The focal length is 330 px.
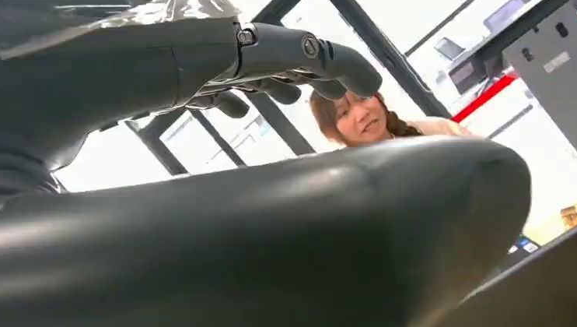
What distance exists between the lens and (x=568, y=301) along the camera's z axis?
0.346m

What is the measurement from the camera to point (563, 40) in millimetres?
1064

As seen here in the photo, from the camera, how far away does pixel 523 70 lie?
111.1 centimetres

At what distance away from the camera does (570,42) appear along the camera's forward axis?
106.0 cm

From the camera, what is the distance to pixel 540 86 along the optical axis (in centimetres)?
110.9

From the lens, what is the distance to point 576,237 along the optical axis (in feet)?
0.962
